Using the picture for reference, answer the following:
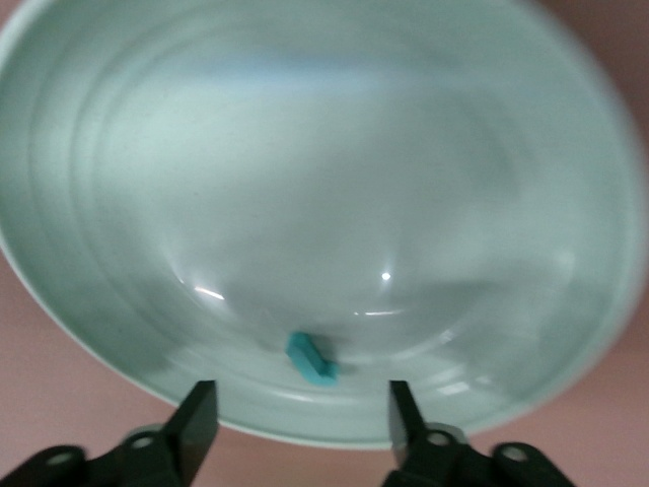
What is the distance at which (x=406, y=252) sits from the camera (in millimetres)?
133

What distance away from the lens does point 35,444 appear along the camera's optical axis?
28.8 cm

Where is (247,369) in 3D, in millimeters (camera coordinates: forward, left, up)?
(180, 37, -56)

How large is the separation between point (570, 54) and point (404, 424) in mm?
107

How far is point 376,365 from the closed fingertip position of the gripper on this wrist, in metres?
0.034

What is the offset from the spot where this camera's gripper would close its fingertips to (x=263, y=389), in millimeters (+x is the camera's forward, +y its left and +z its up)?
(19, 20, -4)

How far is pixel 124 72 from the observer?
10.0 cm

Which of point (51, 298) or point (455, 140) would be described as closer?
point (455, 140)

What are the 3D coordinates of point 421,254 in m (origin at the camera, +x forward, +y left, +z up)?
(0.133, -0.032, -0.002)

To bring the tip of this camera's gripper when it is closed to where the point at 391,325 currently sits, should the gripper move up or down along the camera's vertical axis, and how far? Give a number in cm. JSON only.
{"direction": "up", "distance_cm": 3.2}

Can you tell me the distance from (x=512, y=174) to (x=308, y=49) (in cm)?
6.5

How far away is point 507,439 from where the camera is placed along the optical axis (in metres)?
0.207

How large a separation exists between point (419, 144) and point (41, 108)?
101mm

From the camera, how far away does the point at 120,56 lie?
96 mm

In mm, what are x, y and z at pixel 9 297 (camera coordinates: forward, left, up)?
(183, 150, -23)

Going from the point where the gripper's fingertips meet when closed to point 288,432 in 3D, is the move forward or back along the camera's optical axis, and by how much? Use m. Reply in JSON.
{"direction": "forward", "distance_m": 0.020}

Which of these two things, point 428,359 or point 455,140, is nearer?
point 455,140

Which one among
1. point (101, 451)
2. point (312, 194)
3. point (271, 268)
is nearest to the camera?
point (312, 194)

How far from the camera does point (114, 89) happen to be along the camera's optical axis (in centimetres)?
10.4

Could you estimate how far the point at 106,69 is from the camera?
0.324 ft

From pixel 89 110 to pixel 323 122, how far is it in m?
0.064

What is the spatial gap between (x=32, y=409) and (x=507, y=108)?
1.034 feet

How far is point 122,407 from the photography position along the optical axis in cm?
23.4

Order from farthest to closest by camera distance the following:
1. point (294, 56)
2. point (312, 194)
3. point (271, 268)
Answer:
point (271, 268)
point (312, 194)
point (294, 56)

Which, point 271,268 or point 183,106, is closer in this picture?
point 183,106

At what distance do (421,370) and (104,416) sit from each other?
0.204 m

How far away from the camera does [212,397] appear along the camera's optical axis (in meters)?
0.148
